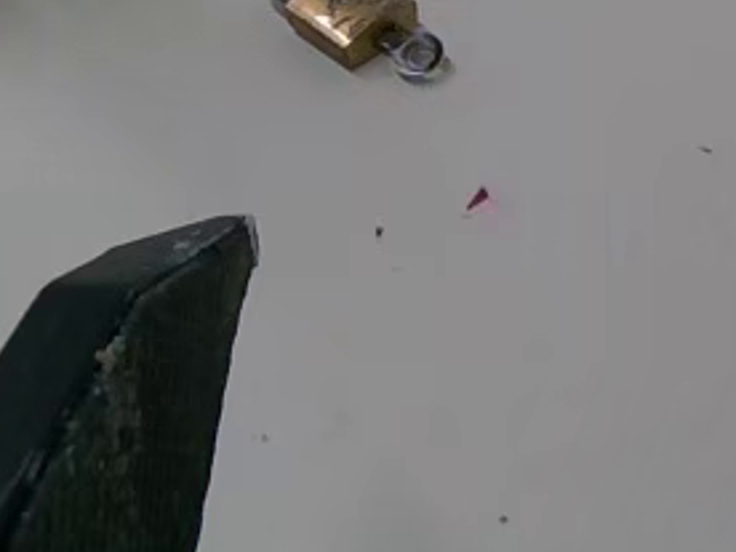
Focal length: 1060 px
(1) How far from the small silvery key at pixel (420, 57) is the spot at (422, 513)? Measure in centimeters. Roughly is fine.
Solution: 12 centimeters
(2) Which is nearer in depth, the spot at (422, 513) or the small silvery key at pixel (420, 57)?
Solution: The spot at (422, 513)
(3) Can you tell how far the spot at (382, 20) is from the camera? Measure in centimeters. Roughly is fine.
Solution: 24 centimeters
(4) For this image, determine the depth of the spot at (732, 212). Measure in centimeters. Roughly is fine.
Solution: 21 centimeters
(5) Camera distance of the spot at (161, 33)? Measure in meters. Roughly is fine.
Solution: 0.26 meters
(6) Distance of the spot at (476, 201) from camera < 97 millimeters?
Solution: No
